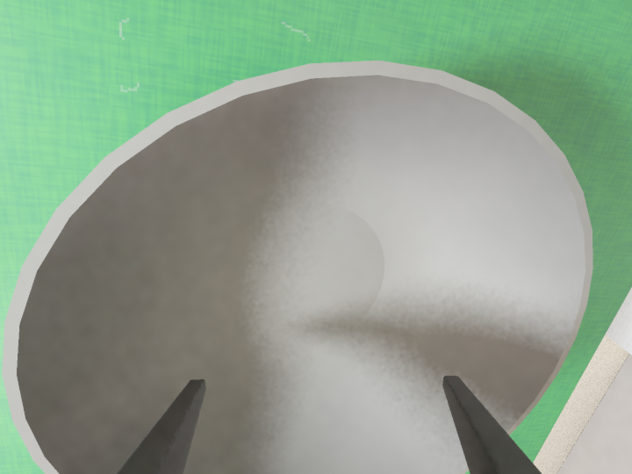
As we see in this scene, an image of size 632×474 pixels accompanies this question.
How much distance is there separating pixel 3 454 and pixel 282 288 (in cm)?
14.6

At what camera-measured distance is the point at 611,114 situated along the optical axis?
0.601 feet

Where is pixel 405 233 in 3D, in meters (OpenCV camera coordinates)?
(0.039, -0.001, 0.176)

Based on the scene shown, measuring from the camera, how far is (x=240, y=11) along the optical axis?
0.130 metres

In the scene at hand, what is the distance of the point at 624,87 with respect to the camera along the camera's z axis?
0.179m

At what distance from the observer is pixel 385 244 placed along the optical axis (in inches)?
7.00

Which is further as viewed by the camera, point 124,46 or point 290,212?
point 290,212

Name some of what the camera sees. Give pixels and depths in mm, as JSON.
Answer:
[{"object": "bowl", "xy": [303, 278], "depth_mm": 175}]

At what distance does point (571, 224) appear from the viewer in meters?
0.130

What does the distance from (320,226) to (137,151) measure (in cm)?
9.1

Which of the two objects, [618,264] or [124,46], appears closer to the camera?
[124,46]

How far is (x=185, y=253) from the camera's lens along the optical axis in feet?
0.500

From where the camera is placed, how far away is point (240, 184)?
0.145 metres

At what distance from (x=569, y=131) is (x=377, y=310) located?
119 millimetres

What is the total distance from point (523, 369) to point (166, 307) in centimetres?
14.6

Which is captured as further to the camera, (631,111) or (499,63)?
(631,111)

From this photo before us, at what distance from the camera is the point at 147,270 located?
14.2cm

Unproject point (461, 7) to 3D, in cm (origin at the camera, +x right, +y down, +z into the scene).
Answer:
(5.3, -8.3, 14.6)
